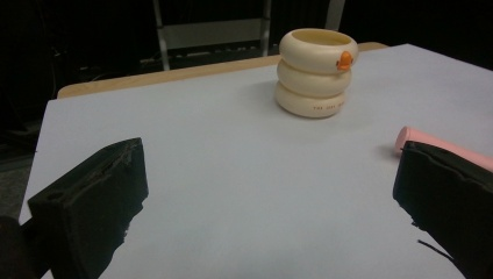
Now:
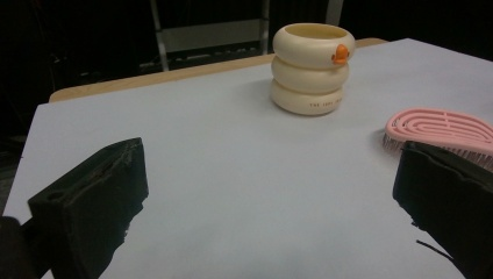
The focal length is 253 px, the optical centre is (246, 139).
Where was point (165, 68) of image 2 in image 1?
[166, 64]
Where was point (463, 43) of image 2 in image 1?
[461, 49]
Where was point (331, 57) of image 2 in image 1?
[336, 63]
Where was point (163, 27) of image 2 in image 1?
[164, 24]
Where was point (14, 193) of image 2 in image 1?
[30, 187]
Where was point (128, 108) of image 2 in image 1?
[136, 106]
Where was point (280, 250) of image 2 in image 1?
[286, 246]
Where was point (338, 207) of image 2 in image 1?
[341, 207]
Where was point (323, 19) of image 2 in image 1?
[324, 20]
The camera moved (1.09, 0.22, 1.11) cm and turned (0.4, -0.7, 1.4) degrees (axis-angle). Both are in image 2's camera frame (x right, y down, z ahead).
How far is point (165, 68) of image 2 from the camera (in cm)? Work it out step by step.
In image 1: (166, 64)
Lens distortion: small
Without the rotation = (166, 64) rotated by (-0.4, 0.7, -1.4) degrees = (168, 68)
Disparity in x = 168 − 165 = 3 px, too small to triangulate
Estimated depth ≈ 165.9 cm
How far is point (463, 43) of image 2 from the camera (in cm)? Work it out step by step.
In image 1: (461, 49)
Lens distortion: small
Without the rotation = (461, 49) rotated by (-0.4, 0.7, -1.4) degrees = (464, 45)
Disparity in y = 45 − 43 = 2 px, too small to triangulate
Estimated depth ≈ 82.0 cm
